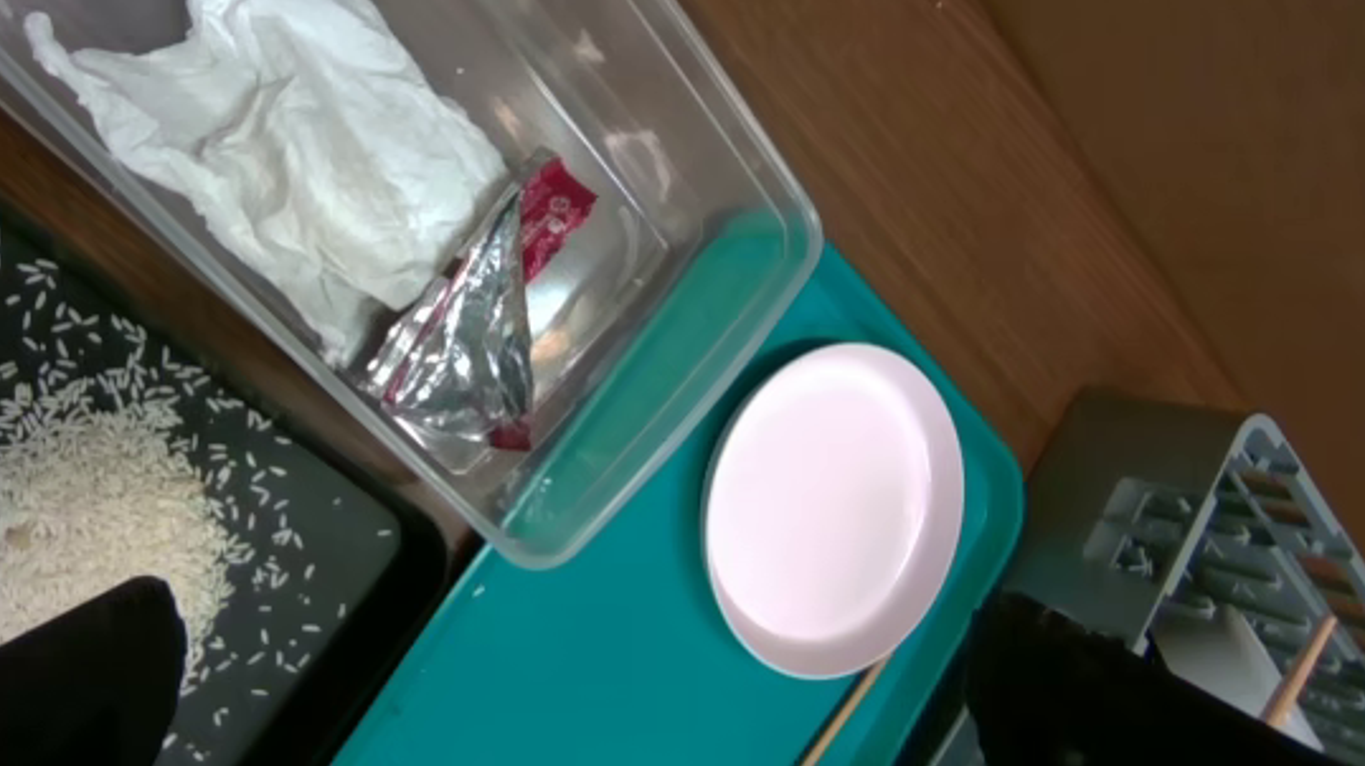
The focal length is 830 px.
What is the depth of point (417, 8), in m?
0.36
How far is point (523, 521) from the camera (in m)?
0.37
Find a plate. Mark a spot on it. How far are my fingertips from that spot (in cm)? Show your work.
Where the fingertips would meet: pixel (569, 624), depth ≈ 9.5 cm
Plate: pixel (838, 467), depth ≈ 47.5 cm
Forward = object depth − fingertip depth = 47.5 − 9.5 = 38.0 cm
Right of the fingertips ≈ 15.1 cm
Down from the fingertips ≈ 4.5 cm
Distance = √(forward² + right² + down²) = √(38.0² + 15.1² + 4.5²) = 41.1 cm
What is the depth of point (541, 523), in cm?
32.9
